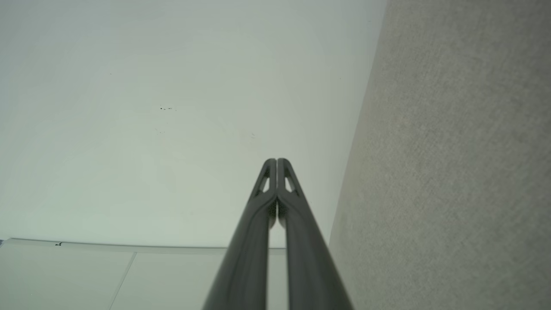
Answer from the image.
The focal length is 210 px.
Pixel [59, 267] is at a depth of 78.8 centimetres.
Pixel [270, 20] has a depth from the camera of 47.7 centimetres.
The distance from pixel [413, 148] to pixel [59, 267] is 124.5 centimetres.
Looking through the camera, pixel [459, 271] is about 15.8 centimetres away.
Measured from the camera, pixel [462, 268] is 15.6 centimetres away.
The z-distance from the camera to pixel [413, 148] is 21.7 centimetres.
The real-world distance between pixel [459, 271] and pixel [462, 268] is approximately 0.4 centimetres.
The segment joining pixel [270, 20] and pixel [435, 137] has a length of 43.8 centimetres.
